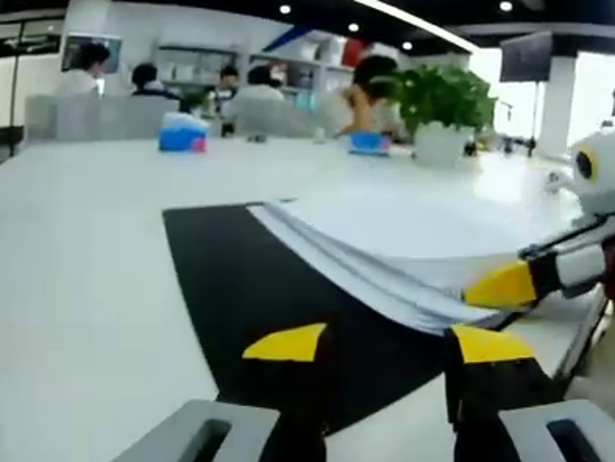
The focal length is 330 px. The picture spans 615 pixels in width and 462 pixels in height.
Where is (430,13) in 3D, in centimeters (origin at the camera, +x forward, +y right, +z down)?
(434.1, 188.5, -361.3)

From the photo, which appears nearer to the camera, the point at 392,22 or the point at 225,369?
the point at 225,369

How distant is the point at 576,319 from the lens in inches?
6.81

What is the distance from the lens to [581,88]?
344.0 centimetres

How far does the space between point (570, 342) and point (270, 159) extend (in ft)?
2.291

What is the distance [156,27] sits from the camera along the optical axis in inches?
157.30

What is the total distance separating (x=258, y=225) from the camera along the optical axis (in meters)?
0.340

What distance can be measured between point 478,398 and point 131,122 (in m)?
1.287

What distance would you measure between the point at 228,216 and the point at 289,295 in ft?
0.568

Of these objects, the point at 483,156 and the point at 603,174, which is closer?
the point at 603,174

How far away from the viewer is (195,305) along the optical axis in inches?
7.84

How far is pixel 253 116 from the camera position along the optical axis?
258.1 cm

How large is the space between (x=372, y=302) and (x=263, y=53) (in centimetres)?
554.4

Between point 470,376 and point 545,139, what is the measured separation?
5.618 m

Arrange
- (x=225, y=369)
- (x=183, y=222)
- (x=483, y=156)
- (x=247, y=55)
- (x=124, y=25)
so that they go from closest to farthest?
(x=225, y=369) → (x=183, y=222) → (x=483, y=156) → (x=124, y=25) → (x=247, y=55)

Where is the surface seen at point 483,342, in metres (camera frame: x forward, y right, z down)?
(0.088, 0.052, 0.036)

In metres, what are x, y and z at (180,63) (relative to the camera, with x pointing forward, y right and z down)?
(4.365, -2.093, -2.438)

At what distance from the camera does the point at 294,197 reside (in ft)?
1.473

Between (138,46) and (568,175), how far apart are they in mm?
5312

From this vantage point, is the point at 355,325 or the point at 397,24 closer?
the point at 355,325

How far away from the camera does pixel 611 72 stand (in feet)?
9.753

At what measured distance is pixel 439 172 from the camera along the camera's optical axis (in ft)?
2.498

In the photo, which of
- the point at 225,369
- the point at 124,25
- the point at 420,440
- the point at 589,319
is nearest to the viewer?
the point at 420,440
